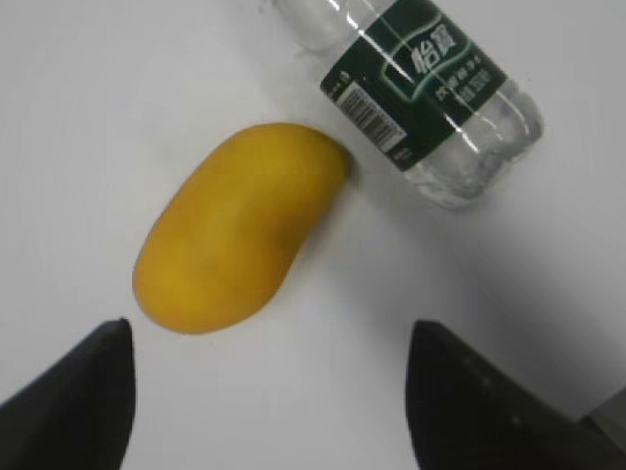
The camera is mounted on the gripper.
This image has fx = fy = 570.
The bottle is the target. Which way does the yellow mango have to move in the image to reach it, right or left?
Right
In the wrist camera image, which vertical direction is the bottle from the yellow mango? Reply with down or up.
Up
